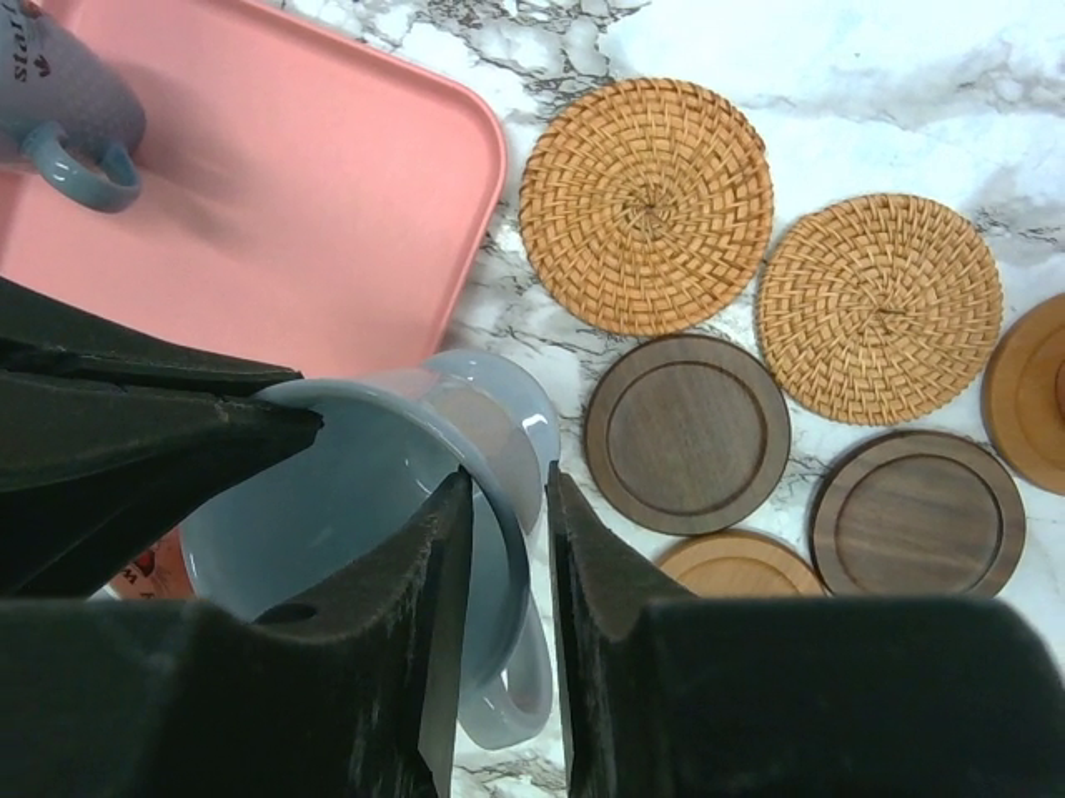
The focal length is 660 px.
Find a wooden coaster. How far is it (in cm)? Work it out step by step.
Location: (686, 423)
Opposite edges: (584, 435), (789, 435)
Apparent size = 789 - 584 = 205 px
Real size ≈ 8.8 cm
Depth = focal length × real size / apparent size = 660 × 8.8 / 205 = 28.3 cm
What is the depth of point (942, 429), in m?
0.282
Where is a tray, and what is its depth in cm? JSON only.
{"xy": [302, 233], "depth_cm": 29.5}
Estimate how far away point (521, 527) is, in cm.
14.1
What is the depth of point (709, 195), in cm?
27.4
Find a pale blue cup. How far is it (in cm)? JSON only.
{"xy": [268, 539], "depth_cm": 17.1}
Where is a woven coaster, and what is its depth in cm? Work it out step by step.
Location: (644, 187)
Opposite edges: (646, 80), (646, 334)
Apparent size = 334 - 80 = 254 px
Real size ≈ 10.6 cm
Depth = focal length × real size / apparent size = 660 × 10.6 / 254 = 27.5 cm
